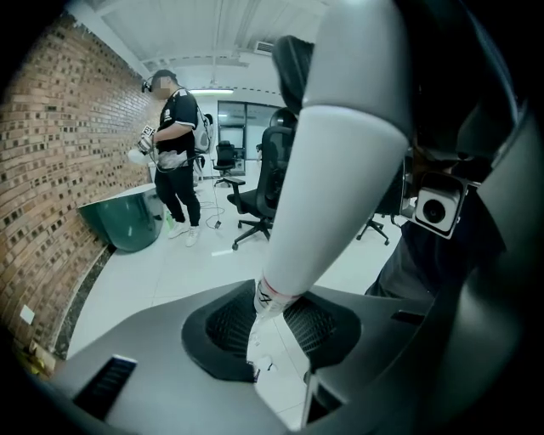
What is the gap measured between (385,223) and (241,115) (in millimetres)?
5215

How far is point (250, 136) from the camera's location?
175.07 inches

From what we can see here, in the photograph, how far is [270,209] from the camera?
0.967 meters

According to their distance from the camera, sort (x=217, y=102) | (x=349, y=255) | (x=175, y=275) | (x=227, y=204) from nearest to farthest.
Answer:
(x=175, y=275), (x=349, y=255), (x=227, y=204), (x=217, y=102)

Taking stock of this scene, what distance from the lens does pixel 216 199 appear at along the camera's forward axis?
2.440 metres

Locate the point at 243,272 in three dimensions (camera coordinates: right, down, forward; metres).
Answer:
(-0.196, 0.490, 0.972)

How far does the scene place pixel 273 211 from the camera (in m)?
0.977

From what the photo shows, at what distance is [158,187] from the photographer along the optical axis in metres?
1.050

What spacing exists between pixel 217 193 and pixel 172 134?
6.675ft

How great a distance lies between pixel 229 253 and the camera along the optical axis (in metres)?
1.154

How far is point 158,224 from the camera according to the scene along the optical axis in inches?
51.05

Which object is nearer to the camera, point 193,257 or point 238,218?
point 193,257

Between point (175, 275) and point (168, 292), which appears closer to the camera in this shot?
point (168, 292)

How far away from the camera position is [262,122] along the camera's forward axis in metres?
4.397

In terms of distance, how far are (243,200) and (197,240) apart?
73.9 cm

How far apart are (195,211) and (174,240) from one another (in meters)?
0.409

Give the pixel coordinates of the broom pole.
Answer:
(340, 171)

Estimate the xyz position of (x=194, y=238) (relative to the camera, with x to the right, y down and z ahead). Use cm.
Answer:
(-80.7, 29.2, 128.5)
